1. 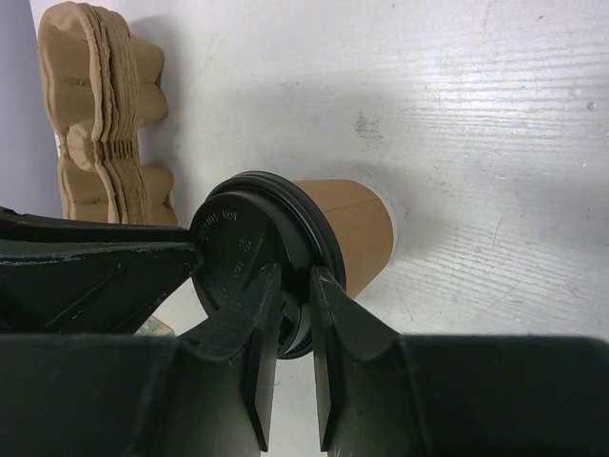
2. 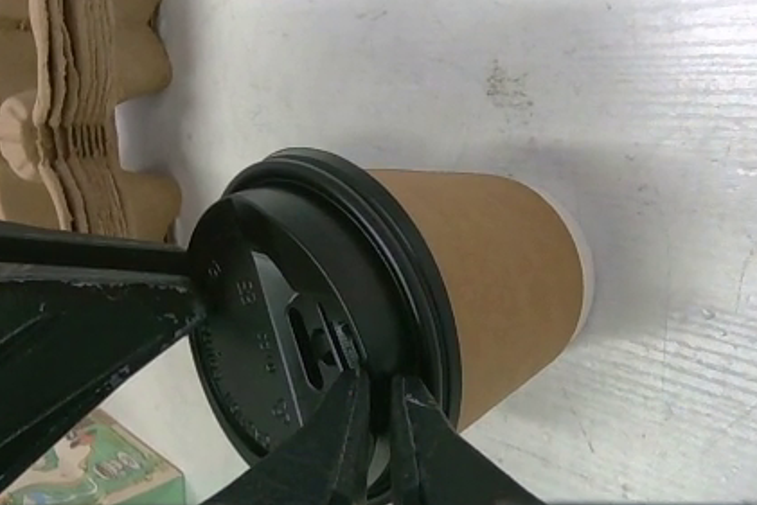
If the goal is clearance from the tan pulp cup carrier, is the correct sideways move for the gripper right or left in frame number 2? right
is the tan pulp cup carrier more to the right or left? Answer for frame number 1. left
